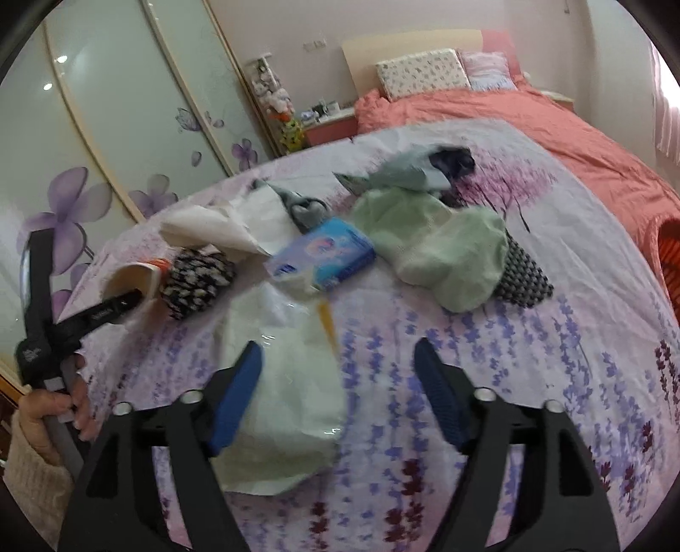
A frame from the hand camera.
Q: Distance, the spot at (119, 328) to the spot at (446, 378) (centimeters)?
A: about 37.2 centimetres
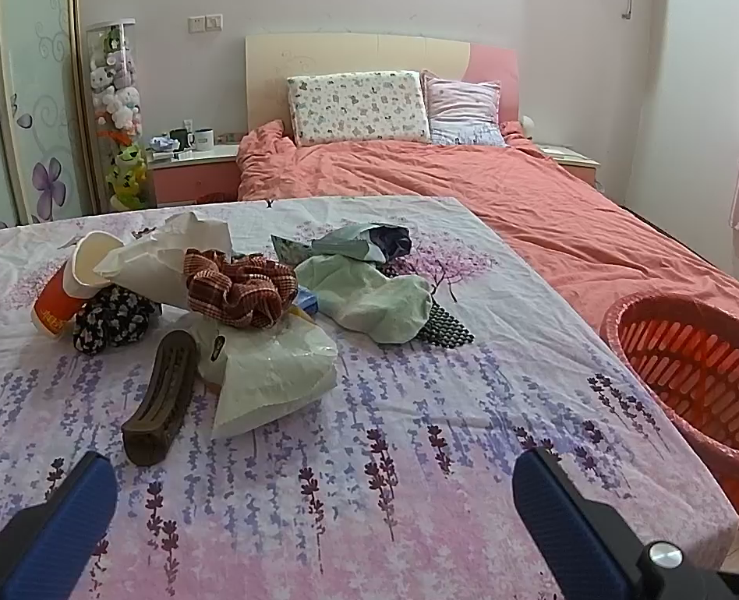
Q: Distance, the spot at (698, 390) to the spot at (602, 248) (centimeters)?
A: about 85.9 centimetres
